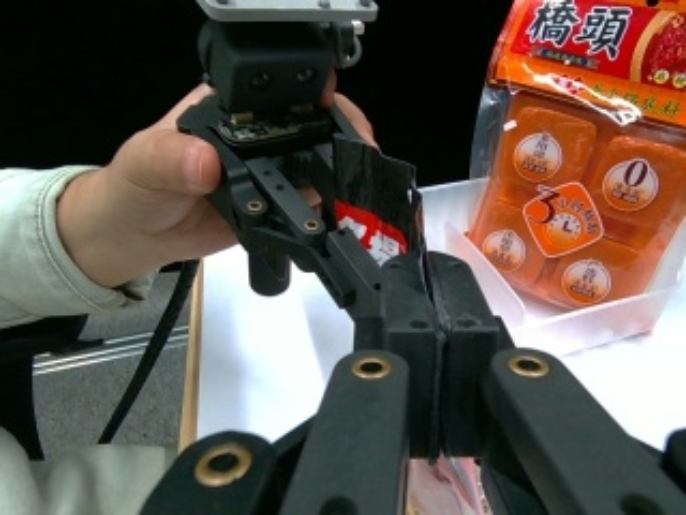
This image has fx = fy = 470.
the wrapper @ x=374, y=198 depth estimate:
5.9 inches
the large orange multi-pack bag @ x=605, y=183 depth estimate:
12.6 inches
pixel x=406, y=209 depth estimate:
5.4 inches
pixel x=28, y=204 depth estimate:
11.1 inches
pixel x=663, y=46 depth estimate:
11.3 inches
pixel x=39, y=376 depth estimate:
53.7 inches
